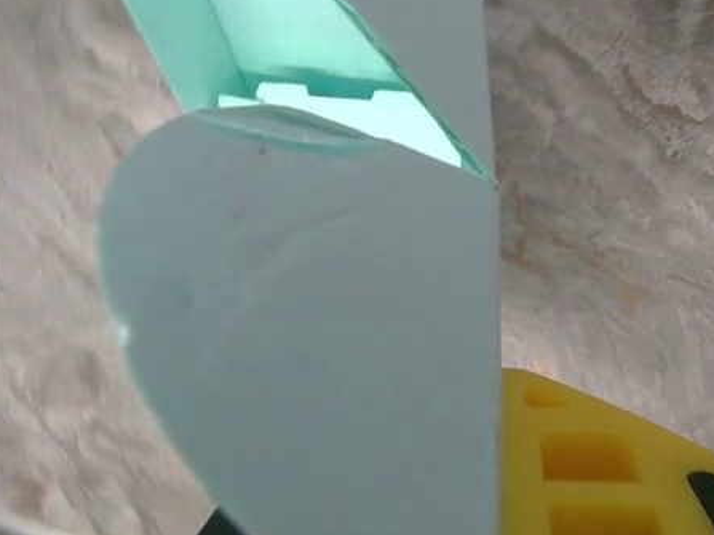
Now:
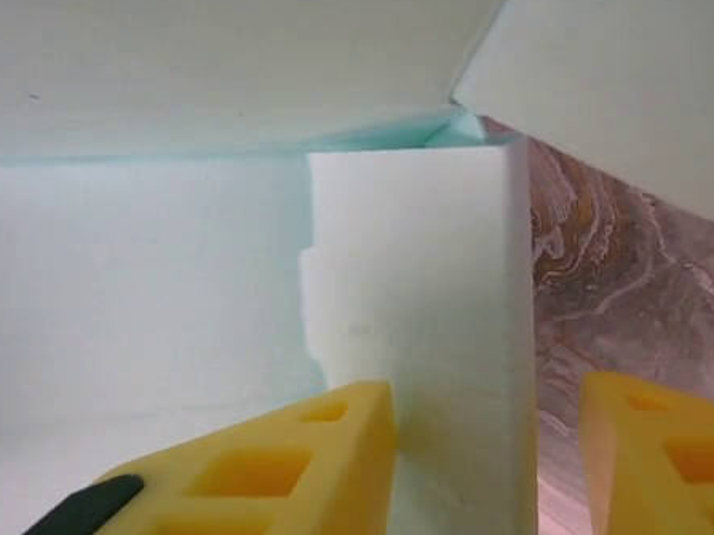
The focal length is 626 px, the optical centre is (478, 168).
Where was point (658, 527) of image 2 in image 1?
on the gripper
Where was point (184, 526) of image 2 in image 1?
on the gripper
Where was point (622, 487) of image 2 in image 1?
on the gripper
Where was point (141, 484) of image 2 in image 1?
on the gripper
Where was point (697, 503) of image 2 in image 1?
on the gripper
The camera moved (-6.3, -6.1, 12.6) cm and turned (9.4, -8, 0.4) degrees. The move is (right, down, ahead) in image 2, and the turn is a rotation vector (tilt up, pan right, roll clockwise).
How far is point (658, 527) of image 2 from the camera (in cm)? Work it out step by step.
Same point in image 1: it moves with the camera, so can't triangulate
Depth ≈ 5.6 cm
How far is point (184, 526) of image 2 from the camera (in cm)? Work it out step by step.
Same point in image 1: it moves with the camera, so can't triangulate
Depth ≈ 5.8 cm
